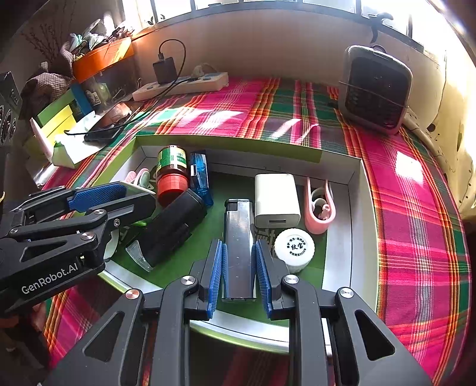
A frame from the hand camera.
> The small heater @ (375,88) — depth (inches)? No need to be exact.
7
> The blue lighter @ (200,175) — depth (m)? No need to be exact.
0.15
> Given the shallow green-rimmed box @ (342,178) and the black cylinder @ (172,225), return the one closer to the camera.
black cylinder
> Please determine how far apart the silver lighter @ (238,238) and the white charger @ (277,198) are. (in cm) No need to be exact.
4
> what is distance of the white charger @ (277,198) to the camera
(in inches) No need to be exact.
5
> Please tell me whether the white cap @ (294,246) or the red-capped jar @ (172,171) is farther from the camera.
red-capped jar
